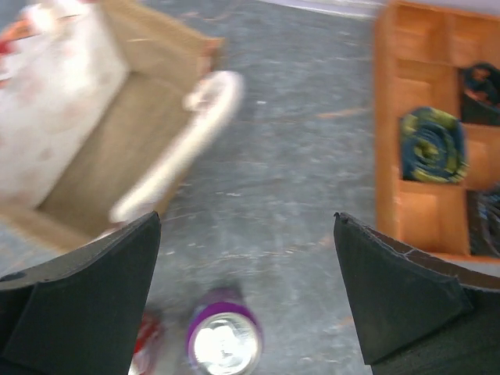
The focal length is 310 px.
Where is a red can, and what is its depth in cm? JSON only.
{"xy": [148, 344], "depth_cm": 26.7}
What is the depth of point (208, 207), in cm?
37.6
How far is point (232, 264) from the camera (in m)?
0.366
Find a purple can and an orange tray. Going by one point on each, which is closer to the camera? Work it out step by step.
Purple can: at (224, 341), depth ≈ 24.3 cm
Orange tray: at (424, 42), depth ≈ 45.6 cm
Comparison: 24.3 < 45.6
Answer: purple can
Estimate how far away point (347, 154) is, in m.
0.411
